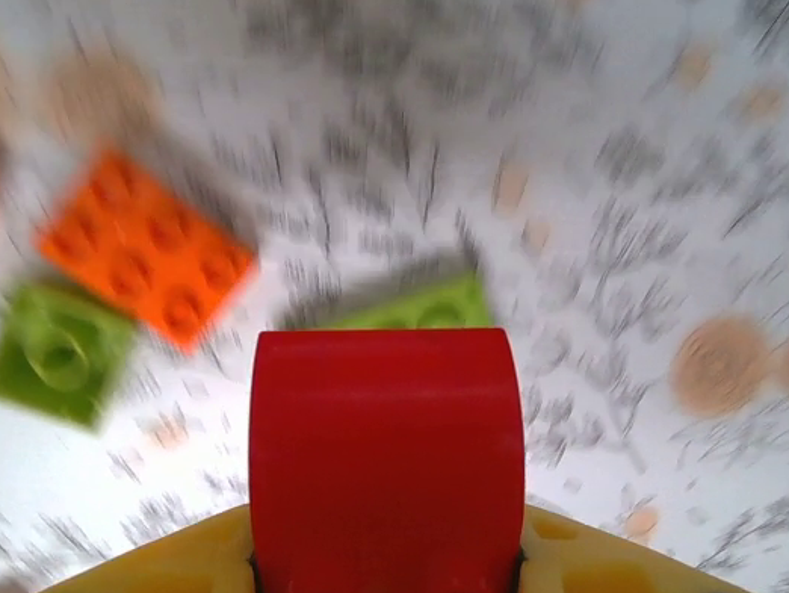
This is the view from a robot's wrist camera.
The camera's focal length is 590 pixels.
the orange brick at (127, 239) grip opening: 0.03 m
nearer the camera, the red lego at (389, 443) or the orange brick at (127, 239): the red lego
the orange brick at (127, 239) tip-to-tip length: 0.04 m
